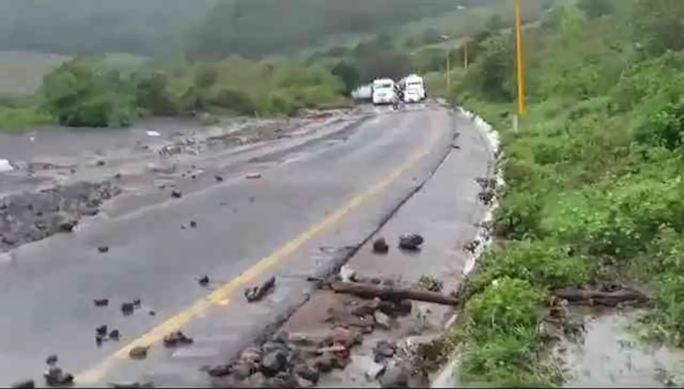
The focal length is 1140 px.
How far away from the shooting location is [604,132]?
2223 cm

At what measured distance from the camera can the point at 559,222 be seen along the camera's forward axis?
12.7 meters

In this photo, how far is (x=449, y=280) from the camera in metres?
11.6

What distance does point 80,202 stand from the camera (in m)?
21.8

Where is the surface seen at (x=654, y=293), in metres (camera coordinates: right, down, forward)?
(2.76, 0.87, 10.09)

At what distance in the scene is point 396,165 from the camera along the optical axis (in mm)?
28172

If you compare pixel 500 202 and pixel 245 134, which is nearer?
pixel 500 202

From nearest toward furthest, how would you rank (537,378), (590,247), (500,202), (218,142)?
(537,378), (590,247), (500,202), (218,142)

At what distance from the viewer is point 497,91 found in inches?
2734

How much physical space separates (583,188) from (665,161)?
123cm

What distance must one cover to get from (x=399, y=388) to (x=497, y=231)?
874 cm

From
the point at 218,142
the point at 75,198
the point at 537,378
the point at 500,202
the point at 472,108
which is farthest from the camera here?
the point at 472,108

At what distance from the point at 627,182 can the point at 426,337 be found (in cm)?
700

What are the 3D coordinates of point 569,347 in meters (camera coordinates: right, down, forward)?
(1.70, 1.14, 8.55)

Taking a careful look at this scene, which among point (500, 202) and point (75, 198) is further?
point (75, 198)

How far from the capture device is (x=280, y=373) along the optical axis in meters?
7.60

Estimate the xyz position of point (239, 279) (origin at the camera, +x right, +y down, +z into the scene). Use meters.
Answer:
(-1.06, 0.87, 11.73)

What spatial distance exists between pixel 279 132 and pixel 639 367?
45.7 m

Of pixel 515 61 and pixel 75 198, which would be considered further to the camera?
pixel 515 61

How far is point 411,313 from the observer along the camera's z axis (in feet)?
32.7

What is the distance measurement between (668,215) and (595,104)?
1852 cm

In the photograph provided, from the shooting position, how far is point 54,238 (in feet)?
51.8

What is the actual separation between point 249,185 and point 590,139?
6.84m
